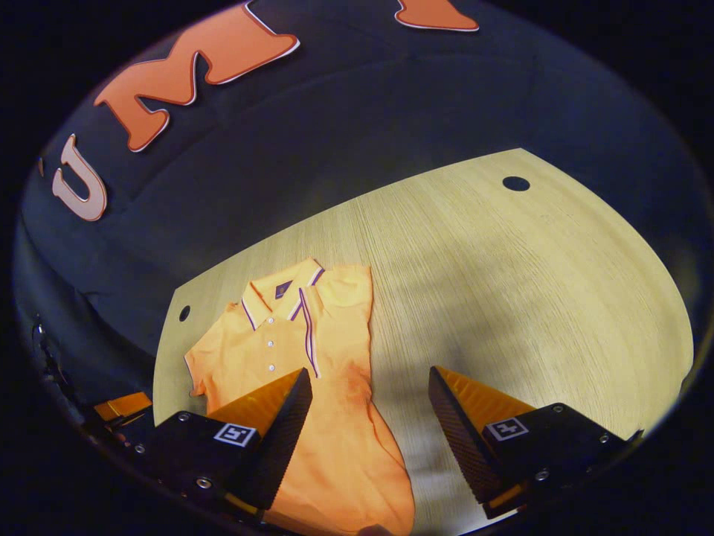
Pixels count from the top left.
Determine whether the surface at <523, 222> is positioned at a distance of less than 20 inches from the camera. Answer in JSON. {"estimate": true}
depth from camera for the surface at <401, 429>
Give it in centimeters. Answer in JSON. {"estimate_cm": 18.8}
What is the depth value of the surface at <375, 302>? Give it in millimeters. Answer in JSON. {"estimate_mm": 306}
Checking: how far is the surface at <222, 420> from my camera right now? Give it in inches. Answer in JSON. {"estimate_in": 2.8}
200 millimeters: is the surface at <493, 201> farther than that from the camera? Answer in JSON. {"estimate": true}
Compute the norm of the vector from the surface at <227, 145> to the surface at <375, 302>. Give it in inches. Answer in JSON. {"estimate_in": 14.5}
